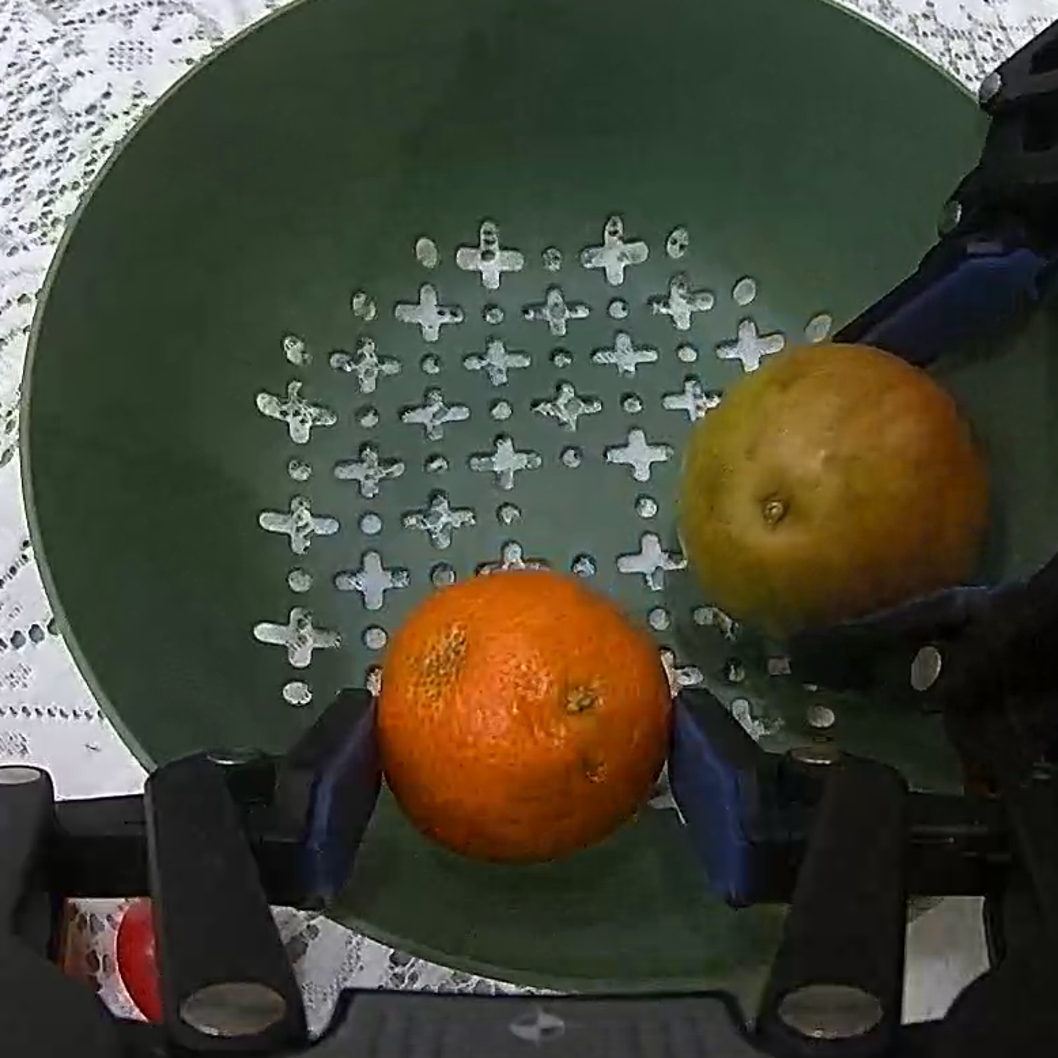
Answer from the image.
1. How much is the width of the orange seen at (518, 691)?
1.6 inches
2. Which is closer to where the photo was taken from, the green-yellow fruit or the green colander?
the green-yellow fruit
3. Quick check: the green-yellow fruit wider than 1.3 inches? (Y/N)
Y
